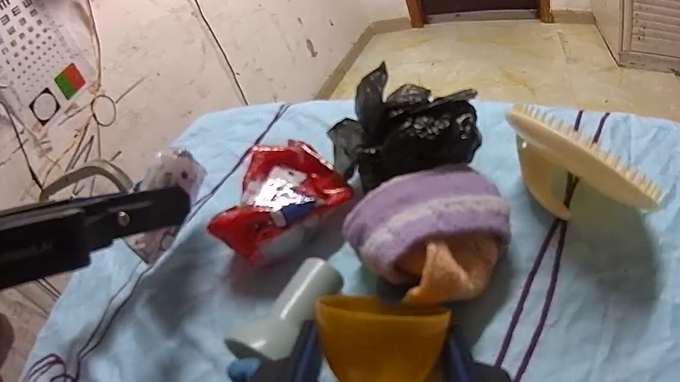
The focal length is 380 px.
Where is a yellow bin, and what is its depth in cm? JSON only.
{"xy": [382, 350], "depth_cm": 10.2}
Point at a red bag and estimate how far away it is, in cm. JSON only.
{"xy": [289, 190], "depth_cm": 16.4}
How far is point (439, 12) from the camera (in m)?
2.092
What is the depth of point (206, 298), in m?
0.173
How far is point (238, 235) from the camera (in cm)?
15.8
